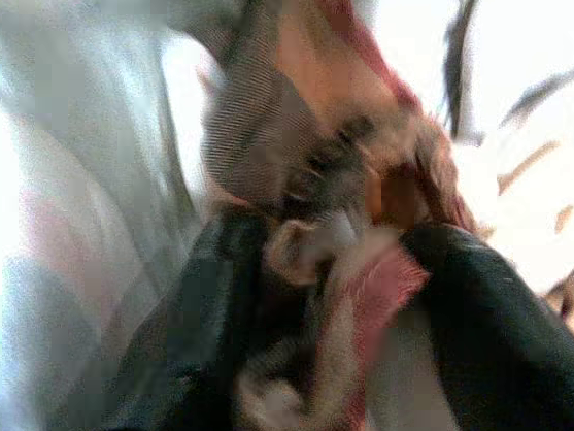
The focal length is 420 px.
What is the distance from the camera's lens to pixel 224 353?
0.193 feet

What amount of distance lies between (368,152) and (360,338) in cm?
4.5

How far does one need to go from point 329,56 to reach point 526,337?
77 mm

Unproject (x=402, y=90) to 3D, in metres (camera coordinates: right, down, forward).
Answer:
(0.030, -0.033, 0.106)

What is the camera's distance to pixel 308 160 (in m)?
0.097

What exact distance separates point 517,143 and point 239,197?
8.9 cm

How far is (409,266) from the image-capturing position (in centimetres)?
7.8

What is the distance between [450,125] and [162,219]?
0.091m

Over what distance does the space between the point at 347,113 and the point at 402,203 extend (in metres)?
0.025

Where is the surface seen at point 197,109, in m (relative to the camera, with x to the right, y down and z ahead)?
(-0.021, -0.025, 0.097)

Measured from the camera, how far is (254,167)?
0.317 ft

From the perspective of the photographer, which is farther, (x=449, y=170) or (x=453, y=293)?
(x=449, y=170)

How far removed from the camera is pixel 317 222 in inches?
3.55

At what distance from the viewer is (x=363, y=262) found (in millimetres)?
79

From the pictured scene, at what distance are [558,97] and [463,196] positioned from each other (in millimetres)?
53

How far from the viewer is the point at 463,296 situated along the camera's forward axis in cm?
6.8

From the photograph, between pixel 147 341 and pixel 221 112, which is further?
pixel 221 112

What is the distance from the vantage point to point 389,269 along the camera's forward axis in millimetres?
76

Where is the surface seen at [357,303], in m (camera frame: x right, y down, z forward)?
(0.012, 0.015, 0.070)

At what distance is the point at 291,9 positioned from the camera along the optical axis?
101 millimetres

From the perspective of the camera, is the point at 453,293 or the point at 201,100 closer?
the point at 453,293
